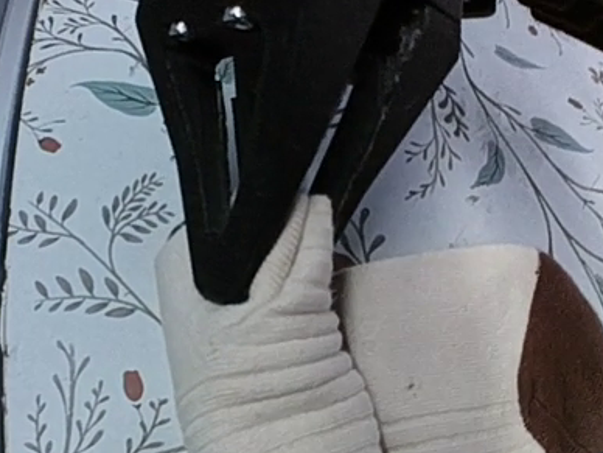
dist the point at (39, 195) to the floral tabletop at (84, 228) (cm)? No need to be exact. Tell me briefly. Looks like 2 cm.
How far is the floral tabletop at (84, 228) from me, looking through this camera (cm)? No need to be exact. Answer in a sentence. I'd estimate 15 cm.
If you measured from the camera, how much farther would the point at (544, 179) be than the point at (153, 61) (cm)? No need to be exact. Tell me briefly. Close to 7 cm.
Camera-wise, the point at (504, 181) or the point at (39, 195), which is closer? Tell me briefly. The point at (39, 195), by the look of it.
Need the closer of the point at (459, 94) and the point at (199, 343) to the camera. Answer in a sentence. The point at (199, 343) is closer.
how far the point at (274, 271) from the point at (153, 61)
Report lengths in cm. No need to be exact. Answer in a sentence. I'd say 6 cm.
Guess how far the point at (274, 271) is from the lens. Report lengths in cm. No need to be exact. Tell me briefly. Roughly 11 cm.
